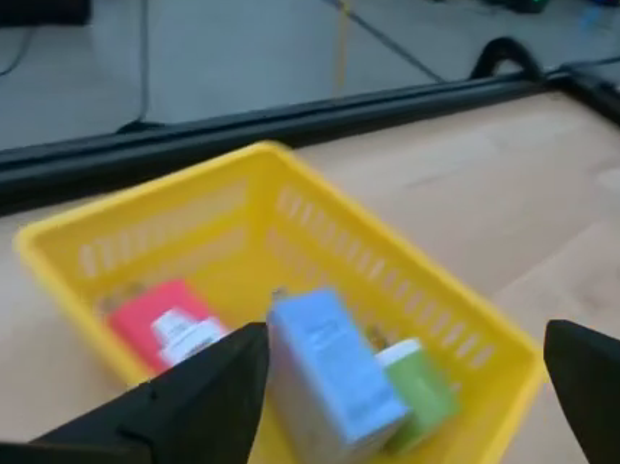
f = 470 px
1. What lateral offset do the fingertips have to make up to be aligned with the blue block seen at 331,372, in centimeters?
Left 2.1 cm
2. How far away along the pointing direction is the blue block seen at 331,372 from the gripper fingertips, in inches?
About 1.5 in
